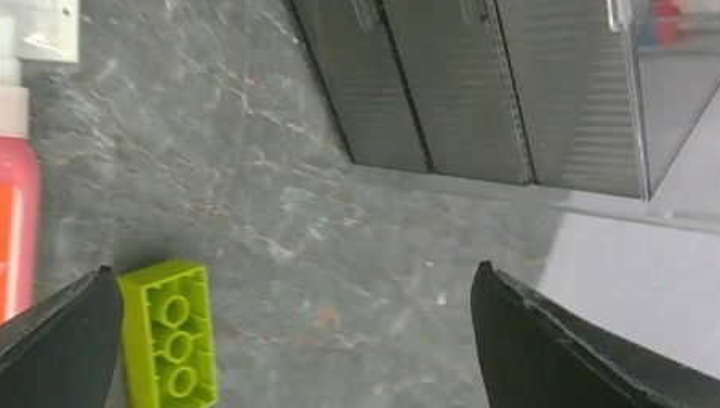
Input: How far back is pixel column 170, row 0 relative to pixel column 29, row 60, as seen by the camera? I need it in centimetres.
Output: 4.4 centimetres
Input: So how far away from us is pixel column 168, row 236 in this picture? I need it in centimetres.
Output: 29.5 centimetres
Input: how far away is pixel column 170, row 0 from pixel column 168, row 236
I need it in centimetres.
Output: 9.9 centimetres
